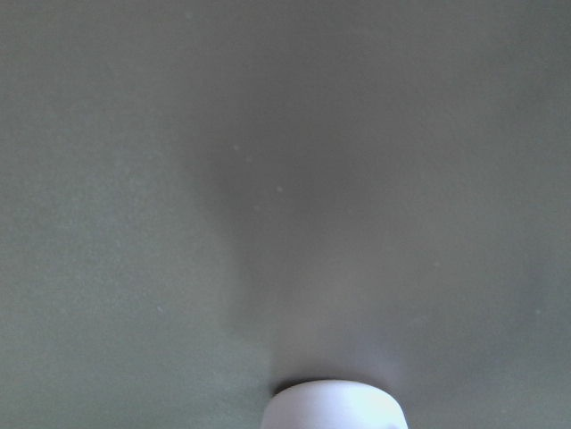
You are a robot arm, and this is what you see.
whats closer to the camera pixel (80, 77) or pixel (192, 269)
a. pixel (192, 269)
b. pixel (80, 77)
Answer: b
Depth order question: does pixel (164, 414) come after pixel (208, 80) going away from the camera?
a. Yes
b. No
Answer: a
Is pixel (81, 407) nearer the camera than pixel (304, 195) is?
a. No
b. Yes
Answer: a
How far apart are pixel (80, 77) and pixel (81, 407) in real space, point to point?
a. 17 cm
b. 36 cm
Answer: a
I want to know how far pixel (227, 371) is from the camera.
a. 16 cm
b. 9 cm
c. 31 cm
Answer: a
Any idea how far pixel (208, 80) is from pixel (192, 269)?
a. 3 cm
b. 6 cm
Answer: b
